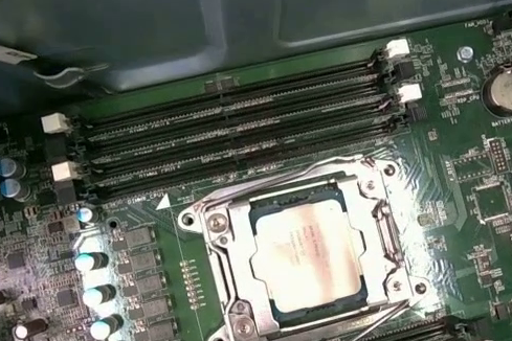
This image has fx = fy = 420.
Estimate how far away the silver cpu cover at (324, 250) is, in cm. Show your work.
Real size ~ 8.3 cm
Endpoints: (214, 278), (396, 232)
Apparent size = sqrt((396 - 214)**2 + (278 - 232)**2) = 188 px
Depth = focal length * real size / apparent size = 420 * 8.3 / 188 = 18.5 cm
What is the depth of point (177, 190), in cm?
18.4
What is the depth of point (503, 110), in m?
0.194
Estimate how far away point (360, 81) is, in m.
0.192
